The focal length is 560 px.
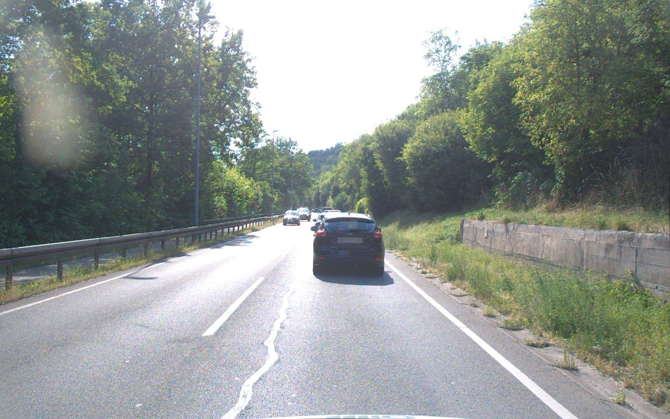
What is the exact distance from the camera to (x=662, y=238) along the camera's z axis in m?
8.16

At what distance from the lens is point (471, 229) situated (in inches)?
754

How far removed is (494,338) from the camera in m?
7.02

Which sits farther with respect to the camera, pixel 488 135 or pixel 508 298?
pixel 488 135

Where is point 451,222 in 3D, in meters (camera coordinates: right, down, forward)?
(4.95, 0.72, 25.06)

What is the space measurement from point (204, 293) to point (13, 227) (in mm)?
9249

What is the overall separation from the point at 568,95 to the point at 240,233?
24661mm

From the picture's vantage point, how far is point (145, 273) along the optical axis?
13.9 metres

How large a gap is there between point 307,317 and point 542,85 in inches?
485

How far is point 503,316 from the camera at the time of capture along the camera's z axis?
26.5ft

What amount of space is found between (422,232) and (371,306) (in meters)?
19.3

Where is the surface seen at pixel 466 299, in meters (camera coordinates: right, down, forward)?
(2.31, 1.62, 10.31)

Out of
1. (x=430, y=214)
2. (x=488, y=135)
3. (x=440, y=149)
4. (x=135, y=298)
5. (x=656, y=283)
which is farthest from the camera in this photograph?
(x=430, y=214)

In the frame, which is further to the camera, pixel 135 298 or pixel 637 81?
pixel 637 81

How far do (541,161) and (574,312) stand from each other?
14588 millimetres

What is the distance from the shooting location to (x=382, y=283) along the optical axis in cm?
1255

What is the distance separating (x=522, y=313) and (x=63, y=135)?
50.7 ft

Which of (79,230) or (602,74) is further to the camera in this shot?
(79,230)

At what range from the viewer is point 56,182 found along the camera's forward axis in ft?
62.5

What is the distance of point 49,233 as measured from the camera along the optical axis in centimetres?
1827

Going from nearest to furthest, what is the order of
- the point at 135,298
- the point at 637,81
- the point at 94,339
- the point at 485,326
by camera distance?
the point at 94,339, the point at 485,326, the point at 135,298, the point at 637,81

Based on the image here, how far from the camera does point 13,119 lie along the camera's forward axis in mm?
15304

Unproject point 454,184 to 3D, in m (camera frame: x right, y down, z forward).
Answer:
(6.83, -1.25, 33.84)
